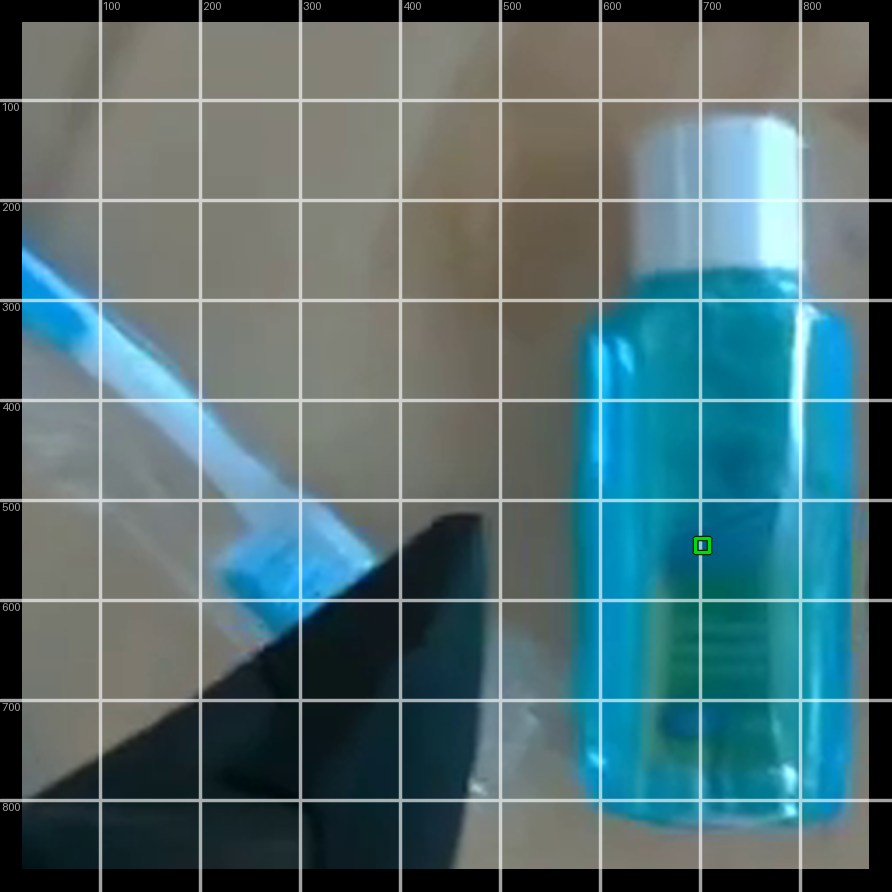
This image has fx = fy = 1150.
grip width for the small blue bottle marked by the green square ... 1.3 inches
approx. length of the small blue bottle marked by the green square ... 3.3 inches
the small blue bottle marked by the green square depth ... 5.1 inches
